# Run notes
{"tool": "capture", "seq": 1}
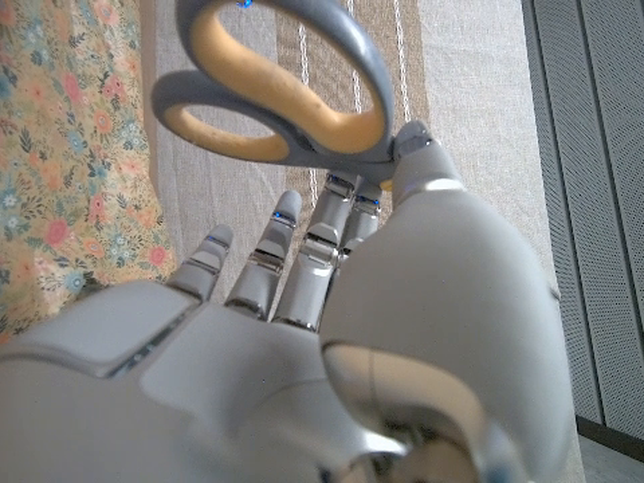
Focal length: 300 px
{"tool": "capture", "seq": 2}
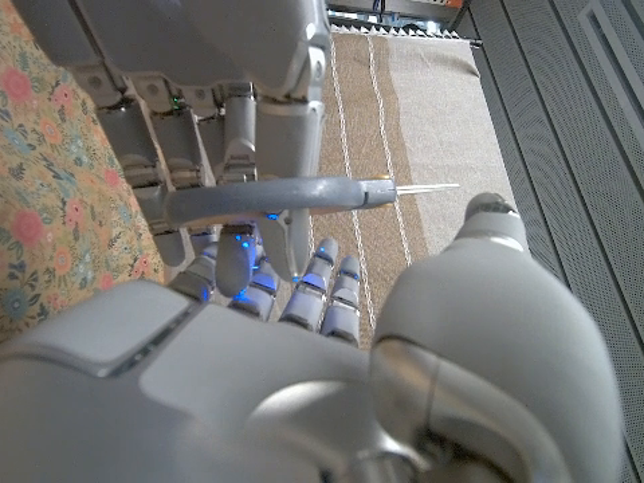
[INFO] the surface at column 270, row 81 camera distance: 0.12 m
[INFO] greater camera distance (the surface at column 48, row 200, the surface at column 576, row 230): The surface at column 576, row 230
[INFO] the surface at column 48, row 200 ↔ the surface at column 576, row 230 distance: 1.64 m
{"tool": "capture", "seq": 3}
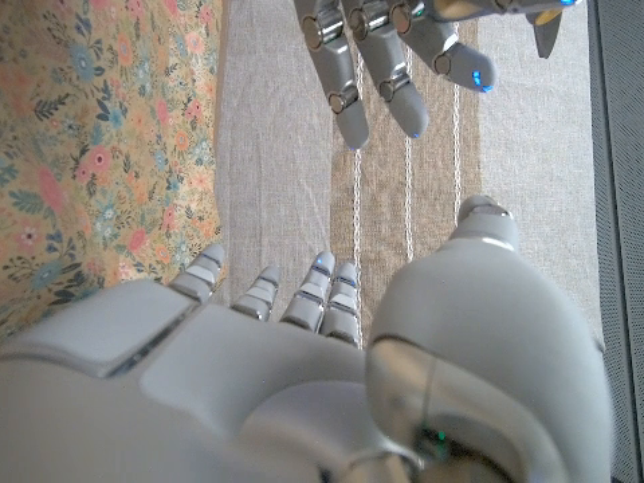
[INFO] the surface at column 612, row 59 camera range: 1.24 m
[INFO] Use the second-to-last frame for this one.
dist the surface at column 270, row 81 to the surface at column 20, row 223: 0.20 m
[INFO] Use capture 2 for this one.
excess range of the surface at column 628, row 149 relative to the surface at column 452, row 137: 0.27 m
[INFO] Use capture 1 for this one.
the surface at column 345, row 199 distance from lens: 0.13 m
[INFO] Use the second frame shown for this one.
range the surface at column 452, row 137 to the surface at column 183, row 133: 0.79 m
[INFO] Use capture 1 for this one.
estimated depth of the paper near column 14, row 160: 0.21 m
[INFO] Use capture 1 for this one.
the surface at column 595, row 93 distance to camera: 1.15 m
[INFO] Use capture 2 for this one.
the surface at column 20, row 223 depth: 0.20 m
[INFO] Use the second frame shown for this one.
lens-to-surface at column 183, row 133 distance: 0.17 m
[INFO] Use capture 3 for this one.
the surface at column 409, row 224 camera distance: 0.60 m
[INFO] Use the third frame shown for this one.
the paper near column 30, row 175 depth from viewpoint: 0.15 m
